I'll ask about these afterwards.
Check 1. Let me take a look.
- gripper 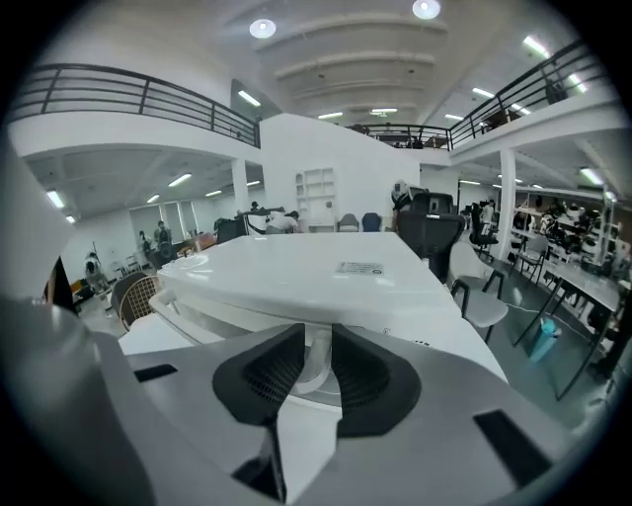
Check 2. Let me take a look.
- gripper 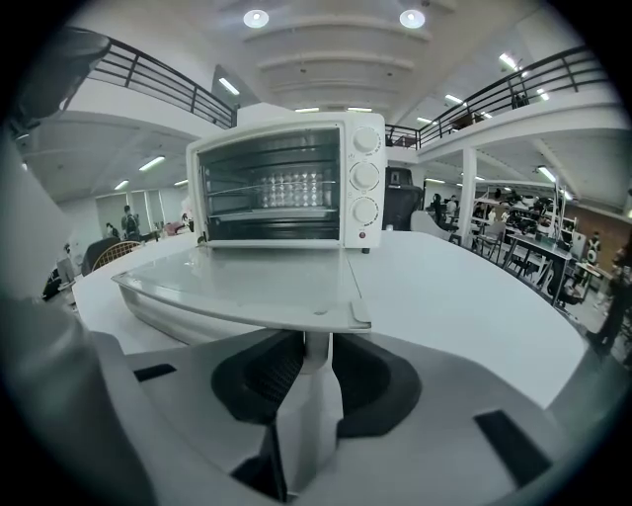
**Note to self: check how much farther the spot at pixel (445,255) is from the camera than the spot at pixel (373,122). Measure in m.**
0.11 meters

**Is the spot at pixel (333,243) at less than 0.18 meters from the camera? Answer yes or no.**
no

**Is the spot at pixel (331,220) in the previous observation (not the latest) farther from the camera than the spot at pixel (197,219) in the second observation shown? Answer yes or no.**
yes

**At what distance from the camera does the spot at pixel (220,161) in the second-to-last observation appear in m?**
2.96 meters

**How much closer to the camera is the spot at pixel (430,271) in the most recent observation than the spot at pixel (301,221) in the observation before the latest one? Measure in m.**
3.33 meters

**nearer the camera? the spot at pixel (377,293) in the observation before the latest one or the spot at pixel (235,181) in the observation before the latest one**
the spot at pixel (377,293) in the observation before the latest one

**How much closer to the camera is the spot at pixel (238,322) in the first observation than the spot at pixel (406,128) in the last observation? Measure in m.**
3.43 meters

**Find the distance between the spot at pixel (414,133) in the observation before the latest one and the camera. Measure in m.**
3.33 meters

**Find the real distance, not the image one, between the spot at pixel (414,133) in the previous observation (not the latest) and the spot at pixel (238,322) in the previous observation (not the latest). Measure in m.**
5.77 meters

